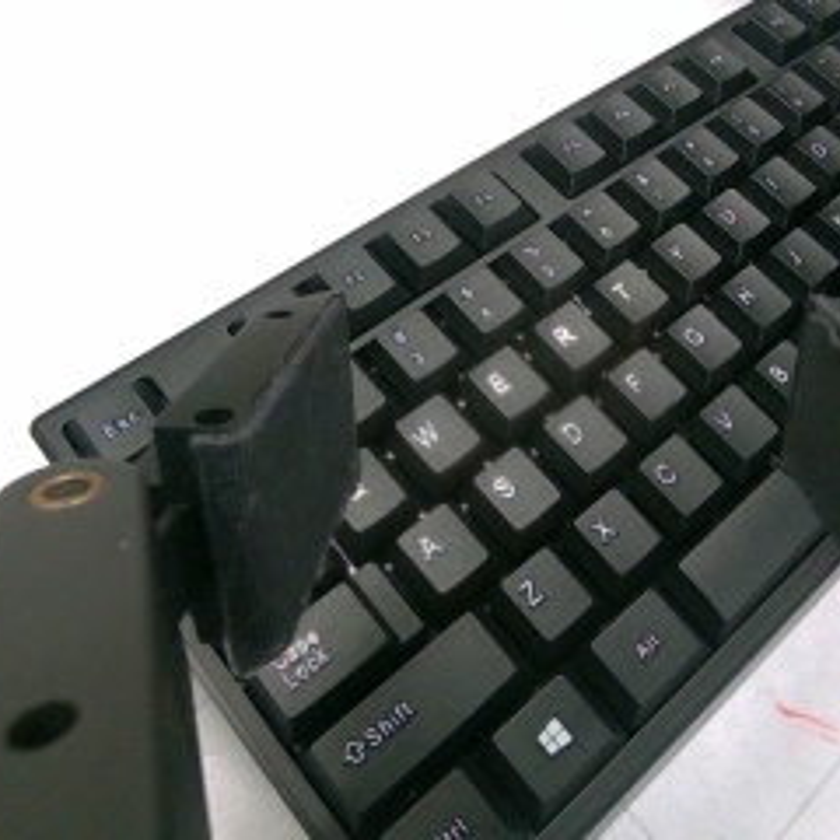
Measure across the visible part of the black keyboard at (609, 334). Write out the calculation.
Physical size ~ 13.2 cm
Edges: (498, 147), (784, 628)
Size in pixels = sqrt((784 - 498)**2 + (628 - 147)**2) = 560 px
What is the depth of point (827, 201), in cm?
20.1
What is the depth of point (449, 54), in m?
0.236
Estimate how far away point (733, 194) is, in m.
0.190
